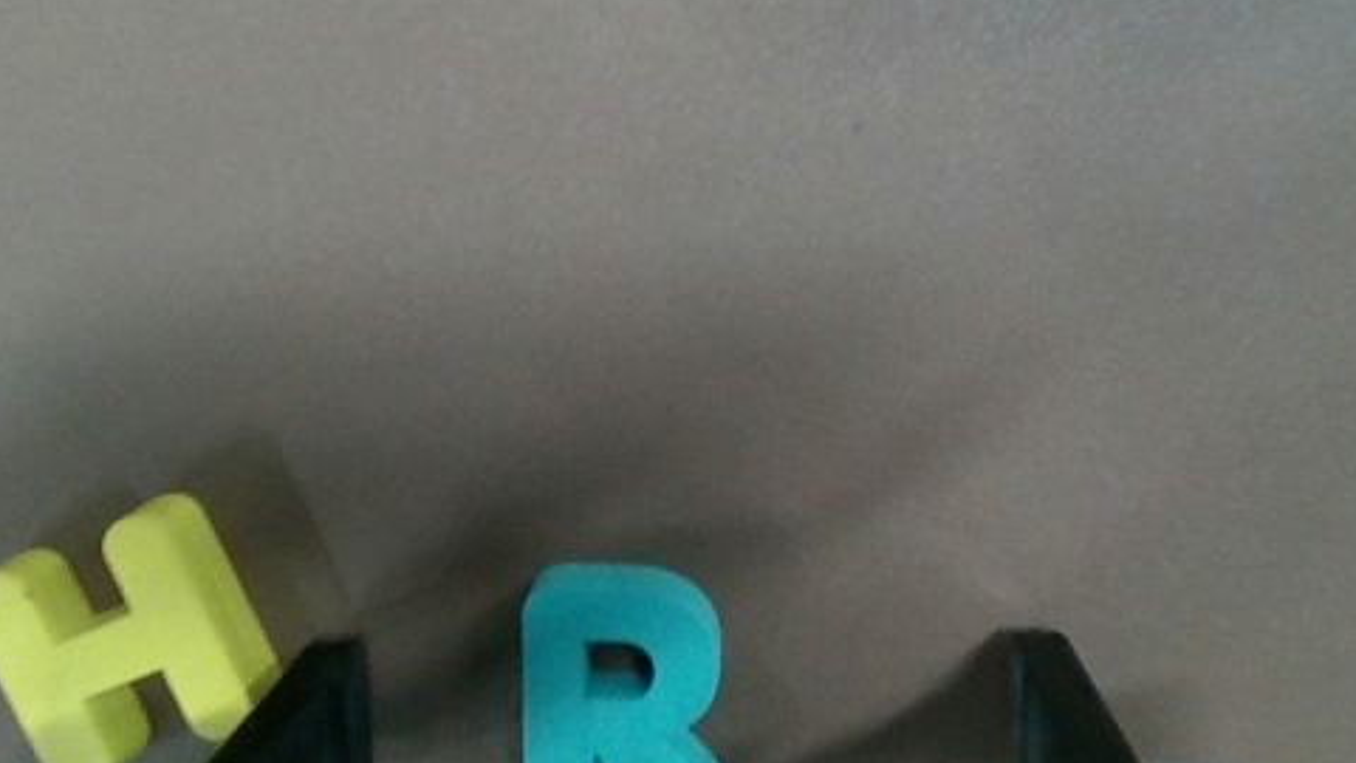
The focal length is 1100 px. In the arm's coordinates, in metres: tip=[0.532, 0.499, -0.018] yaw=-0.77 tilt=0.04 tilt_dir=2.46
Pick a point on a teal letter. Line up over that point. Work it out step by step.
Teal letter: at (597, 722)
Where the gripper would land: (691, 651)
Offset right in the picture ≈ -0.009 m
Offset up in the picture ≈ 0.002 m
Picture right, in the arm's axes = (cos(yaw), sin(yaw)) = (cos(-0.77), sin(-0.77)) = (0.718, -0.696)
Picture up, in the arm's axes = (-sin(yaw), cos(yaw)) = (0.696, 0.718)
Move = offset right × picture right + offset up × picture up = -0.009 × (0.718, -0.696) + 0.002 × (0.696, 0.718) = (-0.005, 0.008) m
Goal = tip + move = (0.532, 0.499) + (-0.005, 0.008) = (0.527, 0.507) m
Distance to move = √((-0.005)² + 0.008²) = 0.009 m
Lined up already (within 0.02 m)? 0.009 < 0.02, so yes
